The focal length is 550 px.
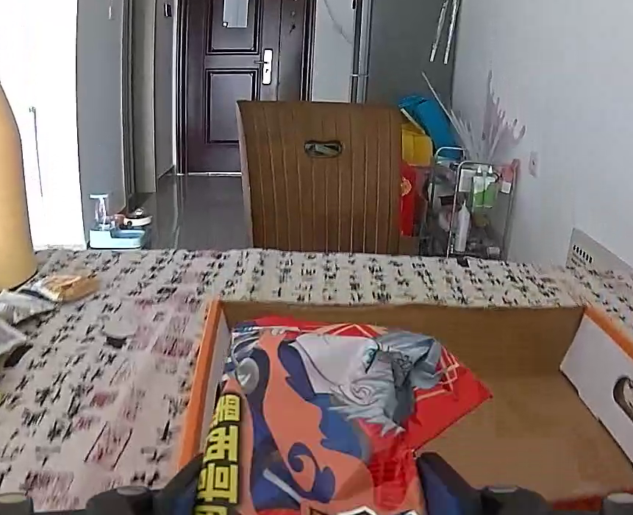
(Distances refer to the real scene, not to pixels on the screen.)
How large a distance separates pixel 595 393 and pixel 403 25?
286.0 centimetres

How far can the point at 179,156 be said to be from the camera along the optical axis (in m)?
4.58

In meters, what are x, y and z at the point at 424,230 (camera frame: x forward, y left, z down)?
(2.110, -0.417, -0.108)

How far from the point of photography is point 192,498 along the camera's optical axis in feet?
0.35

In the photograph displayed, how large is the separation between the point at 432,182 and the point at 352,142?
1263mm

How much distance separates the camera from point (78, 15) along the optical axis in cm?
237.5

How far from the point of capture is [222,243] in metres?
3.07

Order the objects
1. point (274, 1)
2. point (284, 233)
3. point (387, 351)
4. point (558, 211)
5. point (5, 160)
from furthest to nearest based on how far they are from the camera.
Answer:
1. point (274, 1)
2. point (558, 211)
3. point (284, 233)
4. point (5, 160)
5. point (387, 351)

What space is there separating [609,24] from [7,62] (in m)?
2.62

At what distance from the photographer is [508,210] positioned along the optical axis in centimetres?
212.6

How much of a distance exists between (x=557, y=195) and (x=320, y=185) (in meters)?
0.94

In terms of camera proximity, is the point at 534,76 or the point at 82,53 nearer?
the point at 534,76

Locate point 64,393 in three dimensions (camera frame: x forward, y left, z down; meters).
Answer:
(0.400, 0.204, 0.105)

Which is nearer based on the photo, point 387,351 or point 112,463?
point 387,351

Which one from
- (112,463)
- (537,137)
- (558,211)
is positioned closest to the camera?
(112,463)

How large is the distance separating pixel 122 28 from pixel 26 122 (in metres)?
1.00

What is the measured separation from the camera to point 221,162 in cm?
475.1

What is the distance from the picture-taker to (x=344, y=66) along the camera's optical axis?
4.56 metres

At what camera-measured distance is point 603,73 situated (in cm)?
141.7

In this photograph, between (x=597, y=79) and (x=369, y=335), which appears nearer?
(x=369, y=335)

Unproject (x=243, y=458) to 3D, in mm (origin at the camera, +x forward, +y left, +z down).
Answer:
(123, 17, 47)

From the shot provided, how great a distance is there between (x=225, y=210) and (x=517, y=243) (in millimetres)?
2137

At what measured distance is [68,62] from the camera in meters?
2.41
